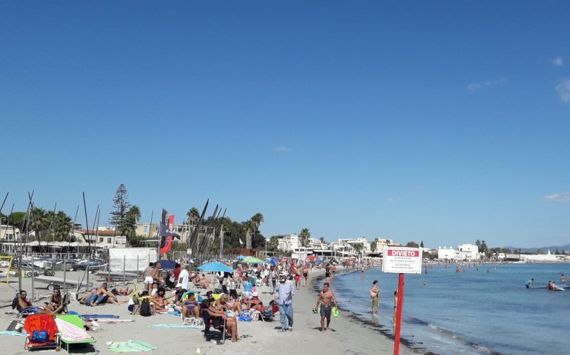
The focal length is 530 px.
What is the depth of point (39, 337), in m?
10.609
